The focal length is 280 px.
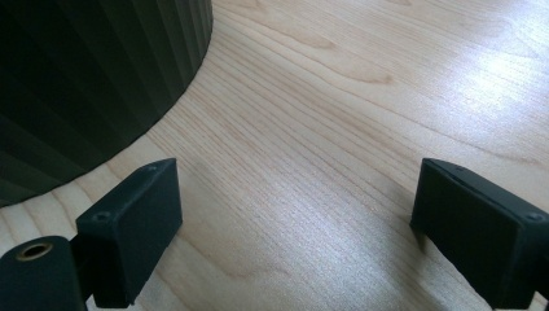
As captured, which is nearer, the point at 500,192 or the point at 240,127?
the point at 500,192

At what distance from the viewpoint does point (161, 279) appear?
0.300 feet

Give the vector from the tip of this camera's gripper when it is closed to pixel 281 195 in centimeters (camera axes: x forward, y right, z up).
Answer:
(-0.8, -0.6, -0.8)

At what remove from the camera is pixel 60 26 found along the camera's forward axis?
70 millimetres

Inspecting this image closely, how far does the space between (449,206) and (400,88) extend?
0.232ft

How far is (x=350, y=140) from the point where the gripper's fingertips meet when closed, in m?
0.026

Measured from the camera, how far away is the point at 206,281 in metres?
0.091

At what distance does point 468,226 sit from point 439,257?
0.031 m

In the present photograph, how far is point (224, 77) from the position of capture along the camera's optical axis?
13.3 cm

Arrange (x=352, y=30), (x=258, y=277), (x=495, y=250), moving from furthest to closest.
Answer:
(x=352, y=30) > (x=258, y=277) > (x=495, y=250)

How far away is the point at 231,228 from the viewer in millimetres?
99

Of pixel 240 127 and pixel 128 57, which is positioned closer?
pixel 128 57

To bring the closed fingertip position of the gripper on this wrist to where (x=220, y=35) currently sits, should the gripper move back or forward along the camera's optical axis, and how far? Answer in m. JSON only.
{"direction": "forward", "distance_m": 0.034}

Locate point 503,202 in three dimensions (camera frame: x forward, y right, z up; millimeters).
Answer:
(63, 51, -11)

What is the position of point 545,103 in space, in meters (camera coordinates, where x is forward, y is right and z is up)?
(0.123, 0.120, 0.023)

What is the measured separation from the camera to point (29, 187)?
98mm

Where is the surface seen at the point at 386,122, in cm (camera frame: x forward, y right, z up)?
(12.0, 4.8, 1.4)

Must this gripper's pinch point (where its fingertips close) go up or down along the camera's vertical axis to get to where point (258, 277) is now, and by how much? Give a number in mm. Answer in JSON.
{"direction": "down", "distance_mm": 33}

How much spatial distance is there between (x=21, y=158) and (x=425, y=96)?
0.505 ft

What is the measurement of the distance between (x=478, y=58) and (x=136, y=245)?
0.540ft

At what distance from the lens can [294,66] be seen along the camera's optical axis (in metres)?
0.135

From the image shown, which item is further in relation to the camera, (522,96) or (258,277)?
(522,96)

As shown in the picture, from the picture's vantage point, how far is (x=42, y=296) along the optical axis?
0.145 feet

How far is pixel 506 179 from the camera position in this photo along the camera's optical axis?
0.107m

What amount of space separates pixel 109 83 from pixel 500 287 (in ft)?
0.391

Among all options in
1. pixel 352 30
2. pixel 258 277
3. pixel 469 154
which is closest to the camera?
pixel 258 277
